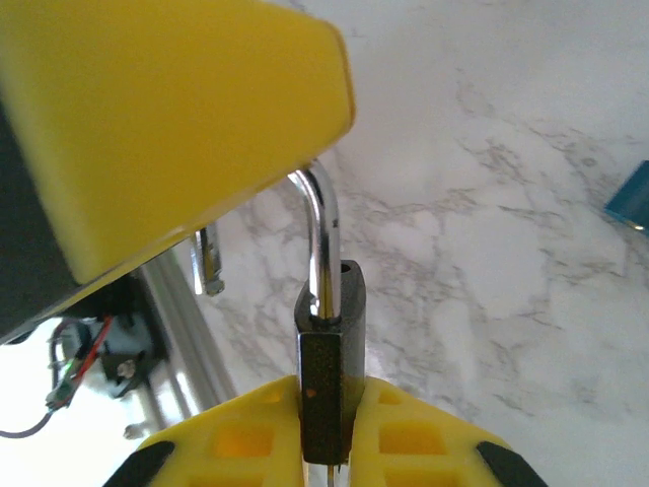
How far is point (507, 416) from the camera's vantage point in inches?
7.02

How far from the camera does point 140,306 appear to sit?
335 mm

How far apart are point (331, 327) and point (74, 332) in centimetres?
39.9

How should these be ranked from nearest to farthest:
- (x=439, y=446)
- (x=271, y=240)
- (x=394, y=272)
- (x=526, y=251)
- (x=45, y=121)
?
(x=45, y=121)
(x=439, y=446)
(x=526, y=251)
(x=394, y=272)
(x=271, y=240)

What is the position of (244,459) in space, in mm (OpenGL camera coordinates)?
(-12, -32, -60)

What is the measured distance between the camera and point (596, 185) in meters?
0.17

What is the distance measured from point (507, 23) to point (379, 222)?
4.91 inches

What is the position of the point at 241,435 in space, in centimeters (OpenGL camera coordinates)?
(-1.5, -3.4, -7.1)

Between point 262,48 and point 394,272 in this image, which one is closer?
point 262,48

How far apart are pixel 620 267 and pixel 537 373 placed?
0.06 m

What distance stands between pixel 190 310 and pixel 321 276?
10.43 inches

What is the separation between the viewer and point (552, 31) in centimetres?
19.7

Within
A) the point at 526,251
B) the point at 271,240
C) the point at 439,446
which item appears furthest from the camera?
the point at 271,240

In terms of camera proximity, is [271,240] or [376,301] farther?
[271,240]

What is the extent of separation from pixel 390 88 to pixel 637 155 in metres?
0.13

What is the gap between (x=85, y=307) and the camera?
338 millimetres

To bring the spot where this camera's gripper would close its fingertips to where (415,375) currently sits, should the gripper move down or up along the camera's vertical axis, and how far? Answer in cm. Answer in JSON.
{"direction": "down", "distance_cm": 3.0}

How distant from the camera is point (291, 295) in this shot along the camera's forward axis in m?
0.26

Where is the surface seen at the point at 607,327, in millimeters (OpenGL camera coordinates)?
(118, -33, -164)

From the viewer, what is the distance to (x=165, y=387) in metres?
0.31

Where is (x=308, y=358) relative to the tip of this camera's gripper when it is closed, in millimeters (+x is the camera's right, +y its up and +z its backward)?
(-3, 16, 20)

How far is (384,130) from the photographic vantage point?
0.787ft

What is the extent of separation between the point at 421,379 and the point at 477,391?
0.090 ft

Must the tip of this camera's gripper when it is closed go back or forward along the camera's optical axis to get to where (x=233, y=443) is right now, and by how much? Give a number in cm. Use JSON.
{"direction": "back", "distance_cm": 2.1}

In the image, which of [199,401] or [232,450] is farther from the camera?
[199,401]

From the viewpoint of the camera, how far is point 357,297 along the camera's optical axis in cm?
8.3

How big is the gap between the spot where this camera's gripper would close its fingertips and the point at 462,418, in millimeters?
124
